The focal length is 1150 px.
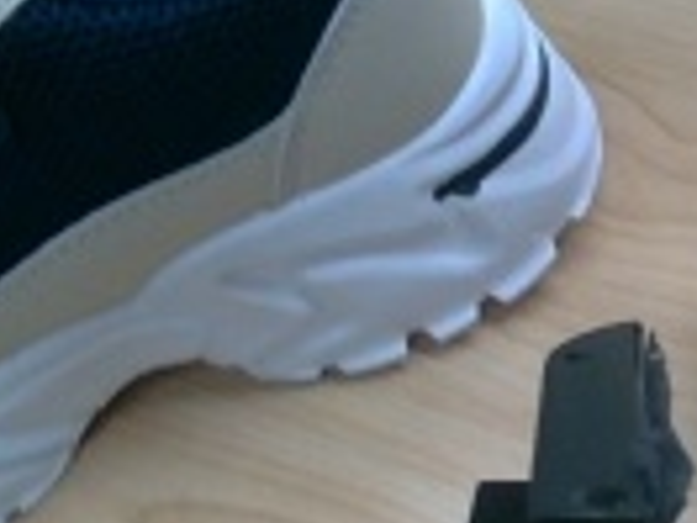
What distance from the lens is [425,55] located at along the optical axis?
7.47 inches

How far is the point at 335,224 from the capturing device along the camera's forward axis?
194 mm

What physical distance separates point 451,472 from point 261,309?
0.138 ft

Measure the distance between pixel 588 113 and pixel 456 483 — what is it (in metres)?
0.076

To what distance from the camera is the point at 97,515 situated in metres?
0.208

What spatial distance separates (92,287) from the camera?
0.193 m

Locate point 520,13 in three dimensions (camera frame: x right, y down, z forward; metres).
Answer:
(0.032, -0.045, 0.211)

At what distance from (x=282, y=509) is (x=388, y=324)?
37 mm

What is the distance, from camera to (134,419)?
221 millimetres

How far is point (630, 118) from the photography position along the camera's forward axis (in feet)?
0.796

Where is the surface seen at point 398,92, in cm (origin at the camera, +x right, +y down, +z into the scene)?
(0.9, -2.7, 18.9)

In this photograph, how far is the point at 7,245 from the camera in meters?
0.179

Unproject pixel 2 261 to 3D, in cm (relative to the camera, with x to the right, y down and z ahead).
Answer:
(-4.8, 0.1, 18.1)

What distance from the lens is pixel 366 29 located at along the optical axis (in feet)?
0.591

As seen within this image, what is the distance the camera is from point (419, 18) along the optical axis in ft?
0.613

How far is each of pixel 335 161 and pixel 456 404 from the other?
48 millimetres

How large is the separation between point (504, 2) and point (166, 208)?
70mm
